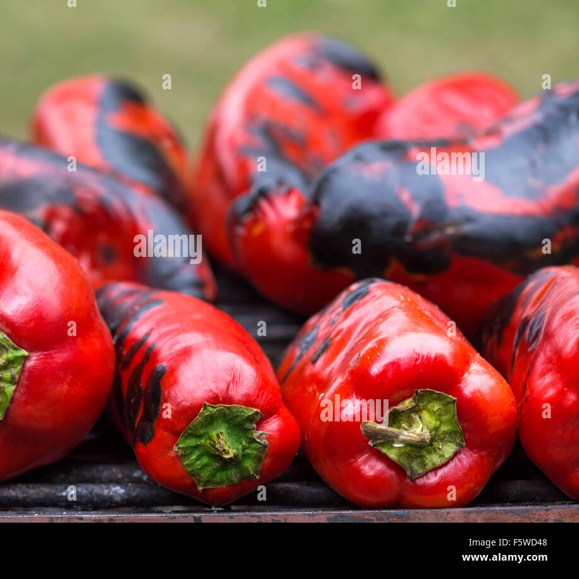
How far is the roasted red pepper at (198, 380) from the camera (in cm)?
101.9
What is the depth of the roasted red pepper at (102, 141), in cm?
123.9
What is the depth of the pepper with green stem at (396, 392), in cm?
101.3
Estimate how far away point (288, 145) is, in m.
1.204
